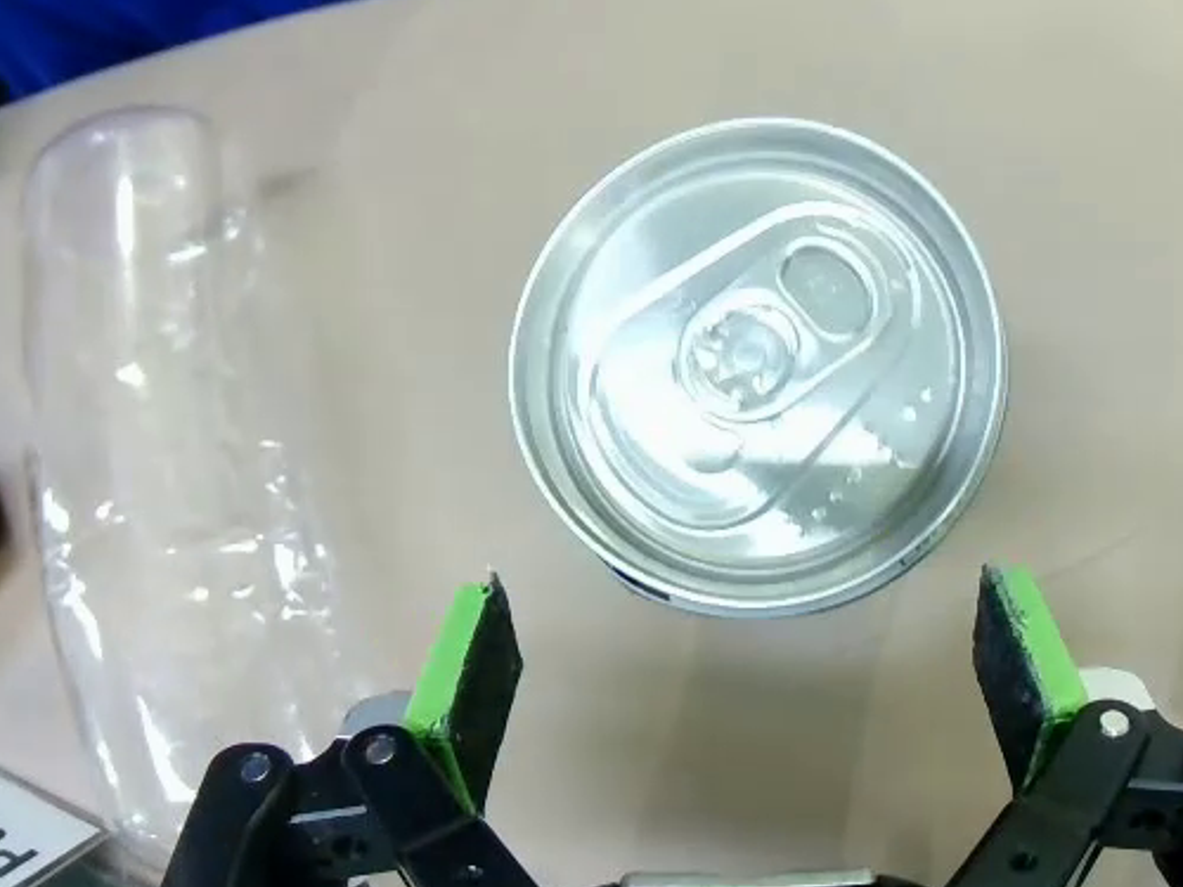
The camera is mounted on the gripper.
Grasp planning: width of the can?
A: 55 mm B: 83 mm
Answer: A
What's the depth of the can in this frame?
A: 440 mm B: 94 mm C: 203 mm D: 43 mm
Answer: B
